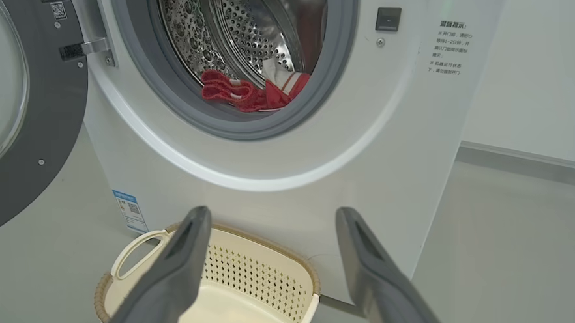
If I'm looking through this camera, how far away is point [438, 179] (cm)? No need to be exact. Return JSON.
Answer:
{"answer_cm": 35}
